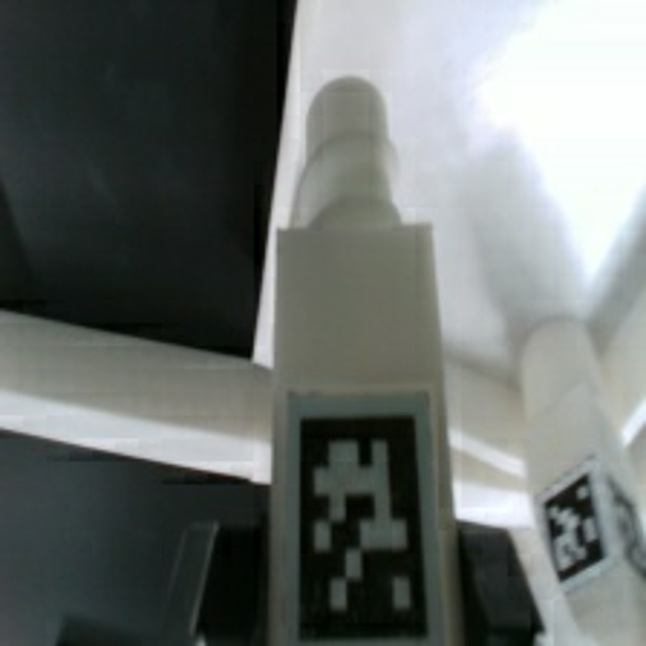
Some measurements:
**Question:** At what distance from the camera does point (105, 532) appear in centimeters? Tell me briefly.
**Answer:** Approximately 35 cm.

**Question:** Camera distance of point (595, 160) in centimeters? Tell me briefly.
**Answer:** It's 18 cm away.

**Question:** depth from camera for point (177, 344)
In centimeters, please. Tell me briefly.
**Answer:** 25 cm.

**Question:** Ranking point (621, 425) and point (581, 96) by distance from the camera, which comes out farther? Tell me briefly.
**Answer:** It's point (621, 425).

